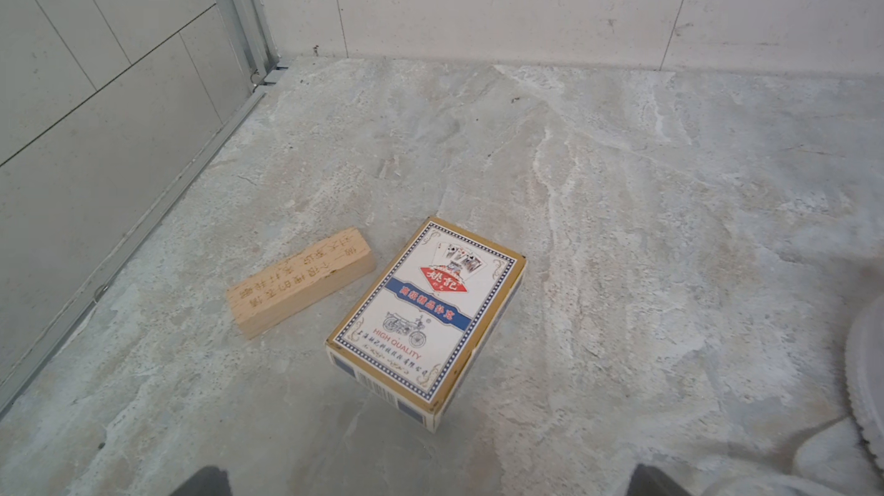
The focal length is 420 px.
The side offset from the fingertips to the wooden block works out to 7 centimeters left.
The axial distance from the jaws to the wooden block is 13 centimeters.
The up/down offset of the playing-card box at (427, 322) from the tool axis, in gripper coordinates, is 3 centimeters down.
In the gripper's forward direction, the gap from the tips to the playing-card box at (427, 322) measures 9 centimeters.
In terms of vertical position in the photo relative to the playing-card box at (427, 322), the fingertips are further down.
